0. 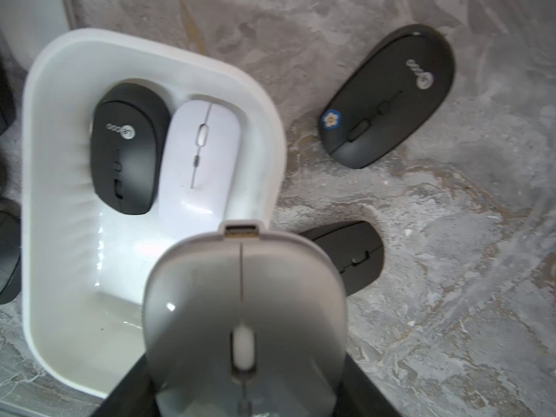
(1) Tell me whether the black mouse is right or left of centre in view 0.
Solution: right
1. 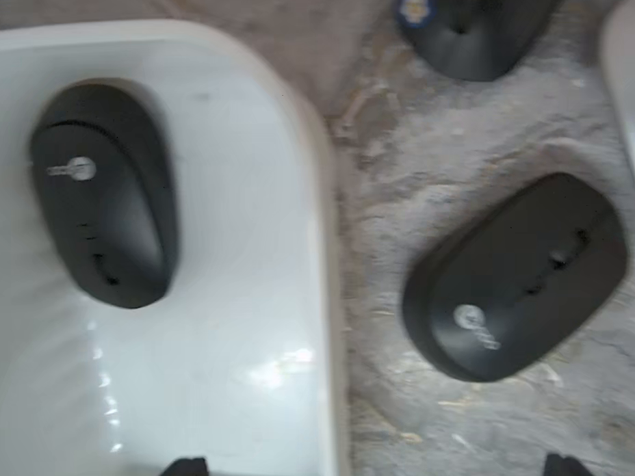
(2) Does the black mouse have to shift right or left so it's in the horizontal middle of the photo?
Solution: right
